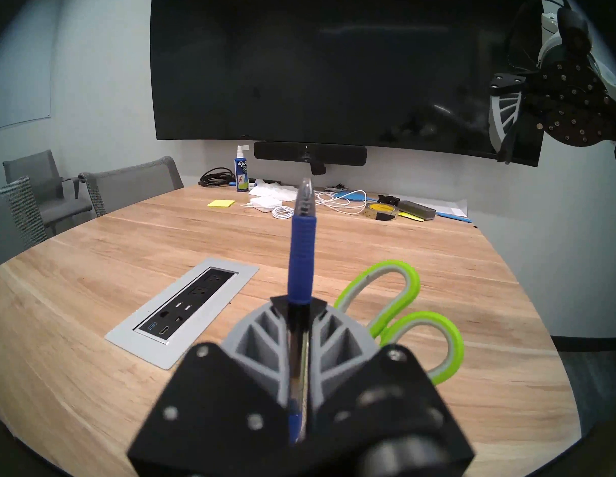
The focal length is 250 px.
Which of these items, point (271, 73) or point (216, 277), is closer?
point (216, 277)

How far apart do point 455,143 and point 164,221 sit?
993 mm

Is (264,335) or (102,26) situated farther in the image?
(102,26)

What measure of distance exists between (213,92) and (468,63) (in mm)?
986

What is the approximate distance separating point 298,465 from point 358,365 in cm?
3.6

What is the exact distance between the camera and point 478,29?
63.9 cm

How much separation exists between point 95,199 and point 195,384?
0.956 m

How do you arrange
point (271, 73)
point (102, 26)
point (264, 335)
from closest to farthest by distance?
point (264, 335) < point (271, 73) < point (102, 26)

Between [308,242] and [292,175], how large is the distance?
1.112m

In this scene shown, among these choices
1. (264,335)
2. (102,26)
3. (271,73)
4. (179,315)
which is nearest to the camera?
(264,335)

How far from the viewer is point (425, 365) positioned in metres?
0.285

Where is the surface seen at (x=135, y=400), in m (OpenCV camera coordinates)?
(-0.179, 0.171, 0.216)

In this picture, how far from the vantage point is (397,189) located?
41.75 inches

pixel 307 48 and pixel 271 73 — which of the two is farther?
pixel 271 73

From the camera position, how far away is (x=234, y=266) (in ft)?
1.559

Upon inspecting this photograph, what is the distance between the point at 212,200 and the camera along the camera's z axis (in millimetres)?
902

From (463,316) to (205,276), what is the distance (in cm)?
44.1

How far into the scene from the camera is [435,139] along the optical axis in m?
0.834

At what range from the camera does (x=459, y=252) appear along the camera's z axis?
22.73 inches

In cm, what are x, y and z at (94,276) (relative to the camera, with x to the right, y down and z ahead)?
(-40.5, 7.3, 40.8)

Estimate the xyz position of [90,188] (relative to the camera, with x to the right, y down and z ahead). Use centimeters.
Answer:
(-71.7, -16.7, 69.9)

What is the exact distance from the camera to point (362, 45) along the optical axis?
77.8 cm

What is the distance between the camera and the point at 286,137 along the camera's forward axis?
981 millimetres
